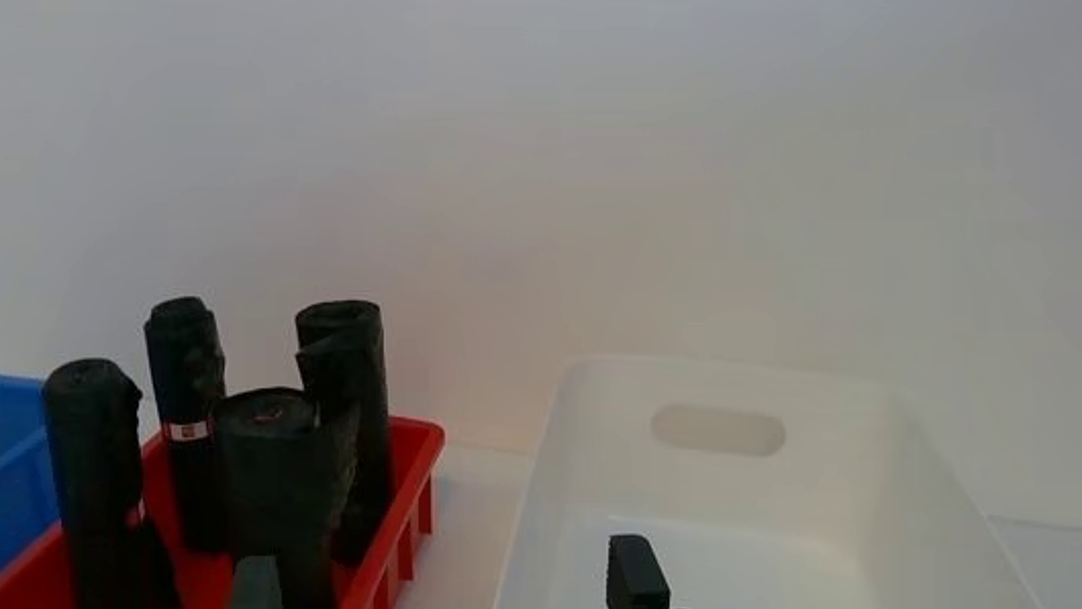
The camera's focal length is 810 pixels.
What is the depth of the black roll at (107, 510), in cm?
37.0
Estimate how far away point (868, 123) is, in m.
0.463
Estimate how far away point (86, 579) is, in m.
0.392
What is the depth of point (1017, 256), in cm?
46.6
